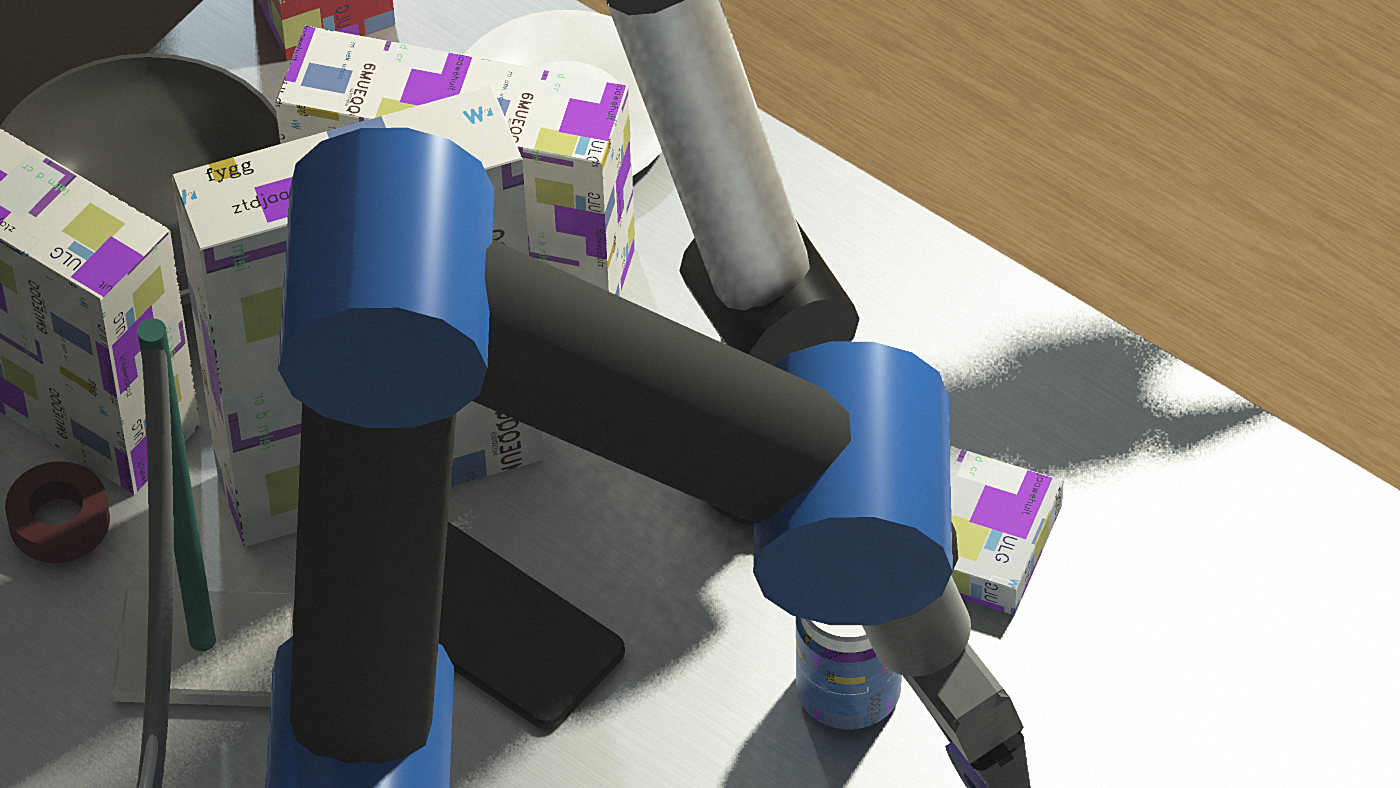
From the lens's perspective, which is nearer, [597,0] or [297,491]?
[297,491]

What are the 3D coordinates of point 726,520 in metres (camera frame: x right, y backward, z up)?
(0.016, -3.348, -0.075)

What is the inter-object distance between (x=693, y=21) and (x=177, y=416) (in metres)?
0.379

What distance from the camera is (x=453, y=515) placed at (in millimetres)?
3354

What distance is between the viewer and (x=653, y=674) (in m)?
3.286

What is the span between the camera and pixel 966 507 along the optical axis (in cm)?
331.7

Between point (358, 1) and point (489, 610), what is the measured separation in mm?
450

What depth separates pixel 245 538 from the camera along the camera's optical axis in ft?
10.943

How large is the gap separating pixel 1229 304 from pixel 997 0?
336 millimetres

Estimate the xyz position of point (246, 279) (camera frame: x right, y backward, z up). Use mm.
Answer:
(-252, -3141, 64)

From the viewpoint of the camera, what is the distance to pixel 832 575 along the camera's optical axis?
9.334ft

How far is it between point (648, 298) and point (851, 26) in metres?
0.954

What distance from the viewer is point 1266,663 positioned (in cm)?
328.3

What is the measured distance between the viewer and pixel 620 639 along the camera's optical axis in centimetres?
329.1

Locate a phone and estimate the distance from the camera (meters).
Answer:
(519, 635), 3.293 meters

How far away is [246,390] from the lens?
3221 mm

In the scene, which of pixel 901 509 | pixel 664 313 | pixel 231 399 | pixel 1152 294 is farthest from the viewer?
pixel 1152 294

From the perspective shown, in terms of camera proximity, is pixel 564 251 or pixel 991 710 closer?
pixel 991 710
